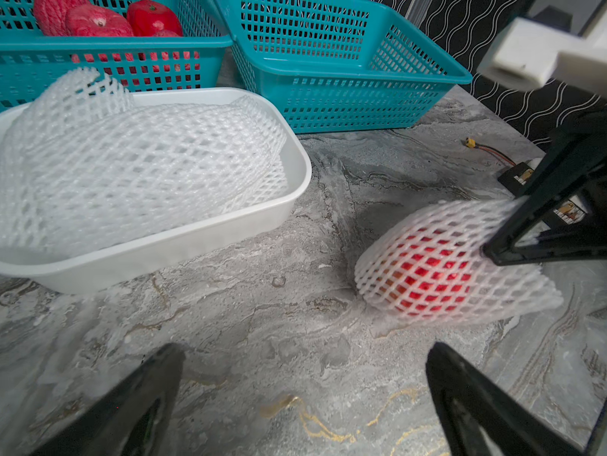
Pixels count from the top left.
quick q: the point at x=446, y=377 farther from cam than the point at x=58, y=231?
No.
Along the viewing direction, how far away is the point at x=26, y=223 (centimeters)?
16.4
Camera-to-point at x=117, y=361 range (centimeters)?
19.0
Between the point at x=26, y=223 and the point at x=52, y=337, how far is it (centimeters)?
8.0
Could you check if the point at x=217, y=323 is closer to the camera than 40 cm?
Yes.
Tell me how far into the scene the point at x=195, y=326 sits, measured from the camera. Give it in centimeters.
21.3
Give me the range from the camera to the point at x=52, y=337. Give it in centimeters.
18.9
